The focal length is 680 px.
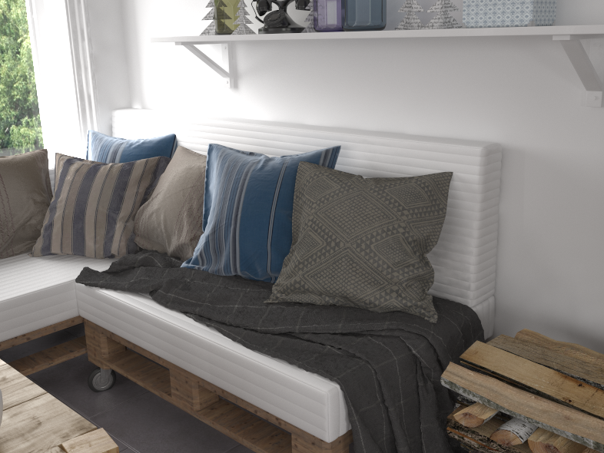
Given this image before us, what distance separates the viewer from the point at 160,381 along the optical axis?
7.37ft

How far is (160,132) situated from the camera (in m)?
3.04

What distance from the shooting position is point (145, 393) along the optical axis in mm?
2487

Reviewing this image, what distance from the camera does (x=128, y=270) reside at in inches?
94.5

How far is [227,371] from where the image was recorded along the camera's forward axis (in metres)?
1.88

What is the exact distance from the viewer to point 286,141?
2505 mm

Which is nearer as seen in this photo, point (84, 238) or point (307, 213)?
point (307, 213)

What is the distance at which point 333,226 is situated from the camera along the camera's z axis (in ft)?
6.50

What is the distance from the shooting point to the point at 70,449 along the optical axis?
133 centimetres

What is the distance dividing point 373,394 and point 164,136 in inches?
66.6

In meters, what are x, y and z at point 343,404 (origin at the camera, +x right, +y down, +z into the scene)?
(0.10, 0.43, 1.66)

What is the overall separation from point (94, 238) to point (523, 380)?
5.48 ft

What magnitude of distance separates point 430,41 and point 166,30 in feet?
4.59

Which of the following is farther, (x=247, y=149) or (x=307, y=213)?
(x=247, y=149)

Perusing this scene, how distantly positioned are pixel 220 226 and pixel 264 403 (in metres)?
0.68

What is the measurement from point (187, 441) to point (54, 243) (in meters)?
0.97

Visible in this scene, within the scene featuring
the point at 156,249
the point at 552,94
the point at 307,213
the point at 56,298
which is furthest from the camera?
the point at 156,249

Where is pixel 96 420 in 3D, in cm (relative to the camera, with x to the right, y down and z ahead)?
(-70, 66, 232)

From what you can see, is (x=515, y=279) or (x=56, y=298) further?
(x=56, y=298)

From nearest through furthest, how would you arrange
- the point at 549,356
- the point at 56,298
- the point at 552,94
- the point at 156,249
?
the point at 549,356, the point at 552,94, the point at 56,298, the point at 156,249

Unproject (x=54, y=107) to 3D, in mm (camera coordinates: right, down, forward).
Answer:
(-1221, -585, 3346)

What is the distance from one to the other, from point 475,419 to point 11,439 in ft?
3.30

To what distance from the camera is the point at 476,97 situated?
207 cm
